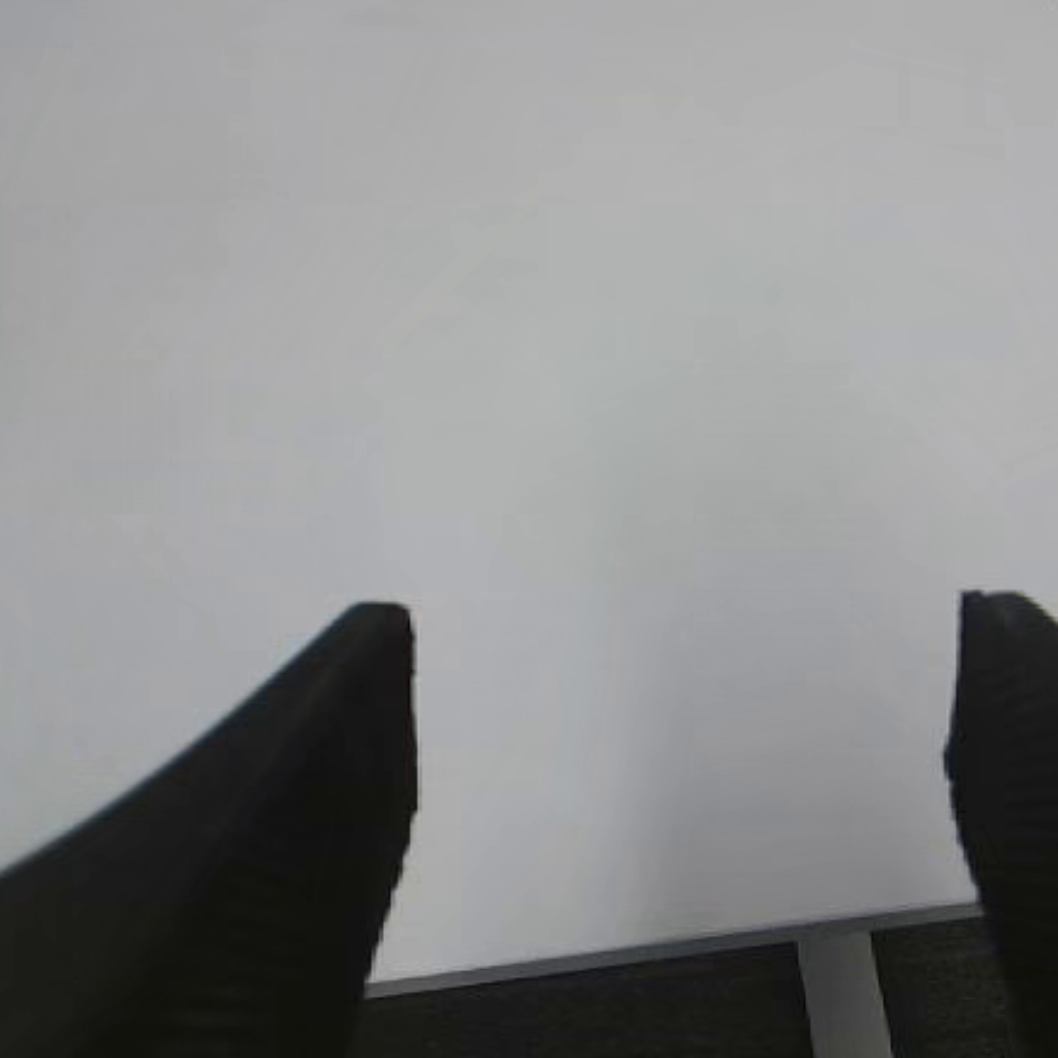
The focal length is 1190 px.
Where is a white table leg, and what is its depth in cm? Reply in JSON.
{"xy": [840, 998], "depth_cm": 95.9}
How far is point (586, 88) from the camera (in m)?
0.530
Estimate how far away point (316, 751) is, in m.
0.091
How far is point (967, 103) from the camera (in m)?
0.522
